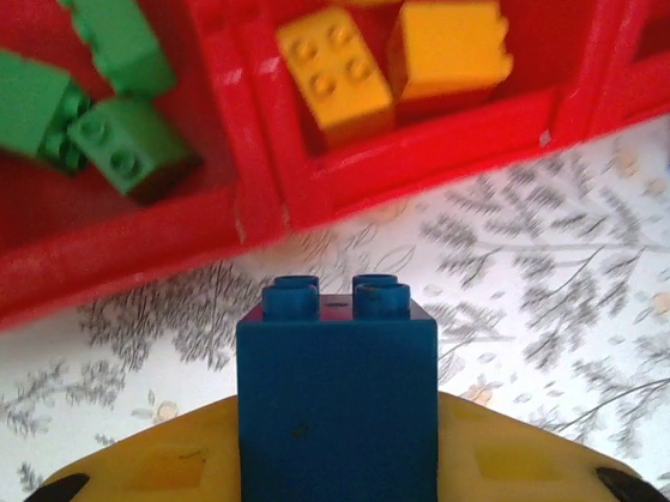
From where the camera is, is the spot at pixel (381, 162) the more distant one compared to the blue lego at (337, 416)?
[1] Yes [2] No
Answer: 1
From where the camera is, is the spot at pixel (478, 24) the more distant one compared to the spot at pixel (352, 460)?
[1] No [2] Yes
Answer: 2
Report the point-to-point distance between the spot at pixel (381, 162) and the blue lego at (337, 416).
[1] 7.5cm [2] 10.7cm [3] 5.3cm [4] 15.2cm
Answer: 2
